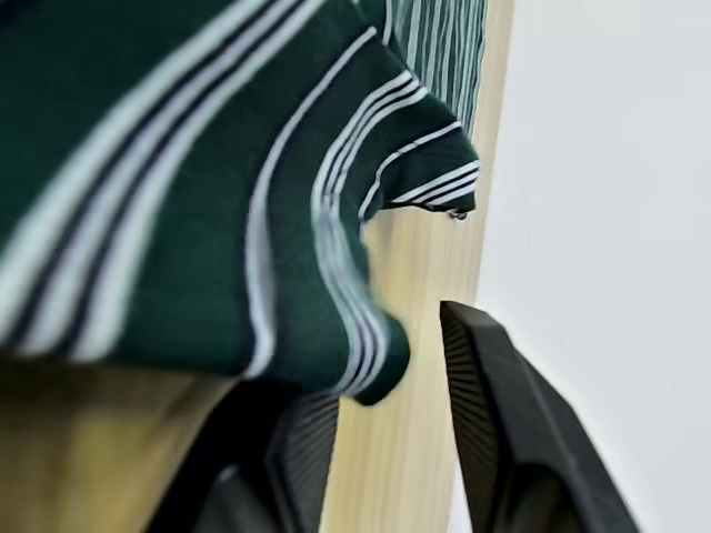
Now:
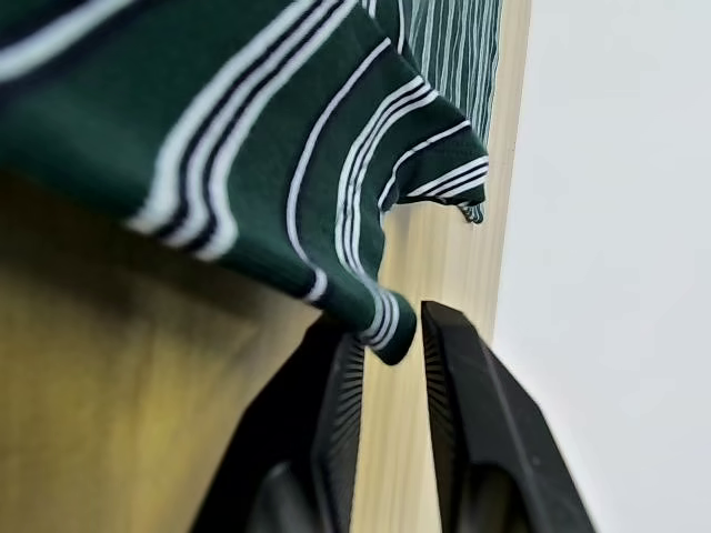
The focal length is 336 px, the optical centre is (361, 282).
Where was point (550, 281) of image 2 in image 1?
[521, 278]
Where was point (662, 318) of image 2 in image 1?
[626, 315]
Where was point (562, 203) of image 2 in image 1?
[534, 202]
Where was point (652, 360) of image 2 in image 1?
[616, 355]
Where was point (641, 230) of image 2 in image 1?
[608, 229]
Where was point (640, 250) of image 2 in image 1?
[607, 249]
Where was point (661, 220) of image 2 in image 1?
[628, 220]
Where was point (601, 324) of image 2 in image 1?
[569, 321]
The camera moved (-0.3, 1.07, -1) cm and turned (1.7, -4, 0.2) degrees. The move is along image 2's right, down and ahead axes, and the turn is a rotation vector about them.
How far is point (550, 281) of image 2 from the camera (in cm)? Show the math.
In image 1: (521, 278)
Lens distortion: small
Without the rotation = (521, 278) rotated by (-1.7, 4, -0.2) degrees = (551, 287)
Shift in y = 287 - 281 = 6 px, too small to triangulate
Depth ≈ 54.8 cm
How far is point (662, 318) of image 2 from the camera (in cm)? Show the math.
In image 1: (626, 315)
Lens distortion: small
Without the rotation = (626, 315) rotated by (-1.7, 4, -0.2) degrees = (668, 326)
Shift in y = 326 - 318 = 8 px, too small to triangulate
Depth ≈ 49.3 cm
